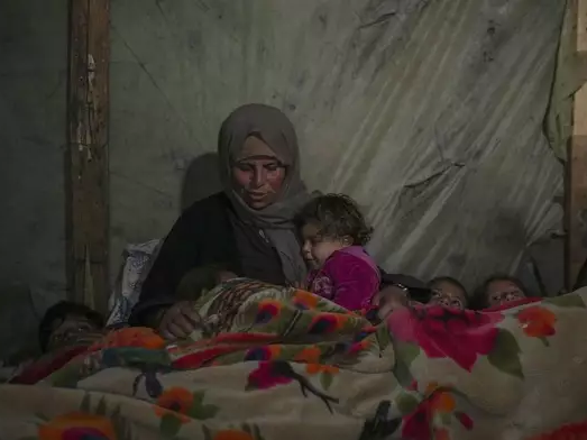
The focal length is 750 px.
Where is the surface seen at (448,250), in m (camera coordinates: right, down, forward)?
(0.48, 0.10, 2.35)

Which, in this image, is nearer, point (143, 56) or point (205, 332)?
point (205, 332)

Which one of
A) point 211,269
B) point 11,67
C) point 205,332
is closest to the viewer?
point 205,332

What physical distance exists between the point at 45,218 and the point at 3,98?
36 cm

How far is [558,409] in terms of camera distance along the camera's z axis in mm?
1103

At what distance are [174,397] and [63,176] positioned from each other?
133 centimetres

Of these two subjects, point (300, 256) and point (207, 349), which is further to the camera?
point (300, 256)

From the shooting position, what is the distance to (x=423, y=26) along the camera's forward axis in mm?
2286

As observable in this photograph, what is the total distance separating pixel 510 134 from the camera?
7.66ft

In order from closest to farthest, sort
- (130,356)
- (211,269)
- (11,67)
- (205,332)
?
(130,356)
(205,332)
(211,269)
(11,67)

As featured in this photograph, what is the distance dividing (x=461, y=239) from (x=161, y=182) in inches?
37.2

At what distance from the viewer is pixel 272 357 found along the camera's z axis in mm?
1120

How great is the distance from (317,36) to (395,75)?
27 centimetres

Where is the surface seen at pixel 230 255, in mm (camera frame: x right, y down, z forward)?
(-163, 92, 1944)

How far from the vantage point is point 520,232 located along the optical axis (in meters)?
2.36

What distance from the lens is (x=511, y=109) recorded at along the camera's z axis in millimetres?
2329

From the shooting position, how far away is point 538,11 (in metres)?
2.31

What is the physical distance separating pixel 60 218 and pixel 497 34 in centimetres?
143

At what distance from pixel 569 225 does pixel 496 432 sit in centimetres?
140

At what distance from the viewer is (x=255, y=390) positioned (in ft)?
3.42

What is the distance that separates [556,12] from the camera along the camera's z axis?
232 cm

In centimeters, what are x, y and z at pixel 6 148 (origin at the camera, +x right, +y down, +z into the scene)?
(-83, -21, 214)
